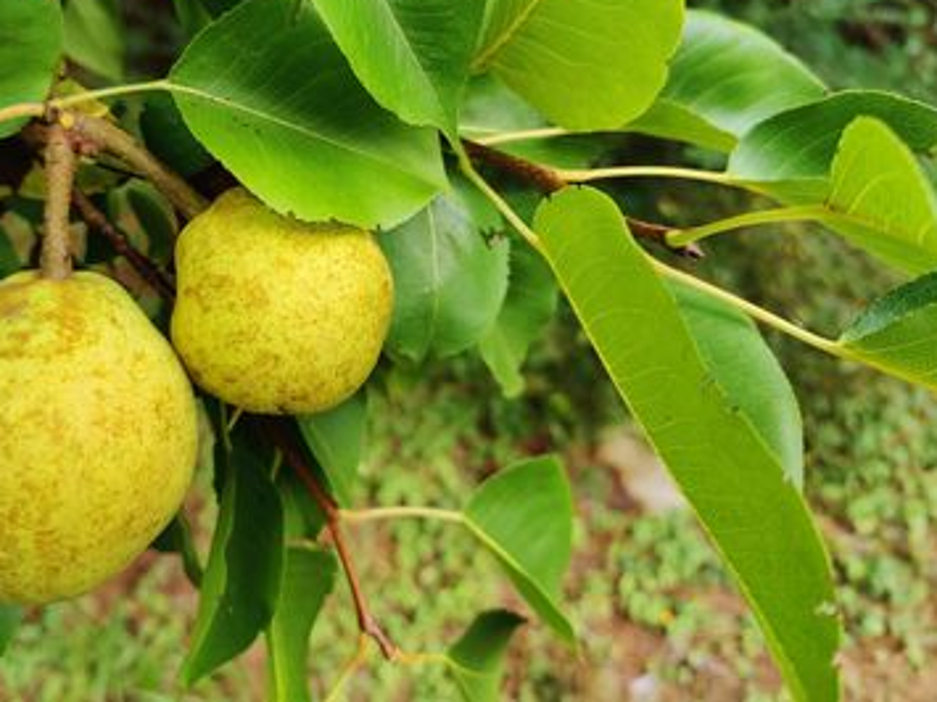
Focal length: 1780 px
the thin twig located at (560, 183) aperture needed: 0.4 cm
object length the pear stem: 3.5 cm
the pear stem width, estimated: 0.5 cm
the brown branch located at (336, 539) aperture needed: 0.3 cm
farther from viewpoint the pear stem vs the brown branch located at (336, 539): the brown branch
